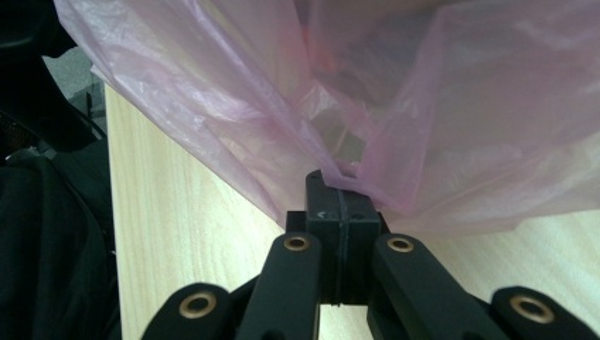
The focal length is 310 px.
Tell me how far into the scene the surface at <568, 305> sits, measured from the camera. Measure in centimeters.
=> Maybe 14.1 cm.
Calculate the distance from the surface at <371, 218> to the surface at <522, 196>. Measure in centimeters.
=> About 13.0 cm, straight-line.
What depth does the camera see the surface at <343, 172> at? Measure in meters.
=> Maybe 0.109 m.
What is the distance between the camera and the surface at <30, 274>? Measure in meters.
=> Depth: 0.267 m.
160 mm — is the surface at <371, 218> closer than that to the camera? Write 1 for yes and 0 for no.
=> 1
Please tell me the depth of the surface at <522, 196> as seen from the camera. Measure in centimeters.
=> I'd say 16.3 cm.
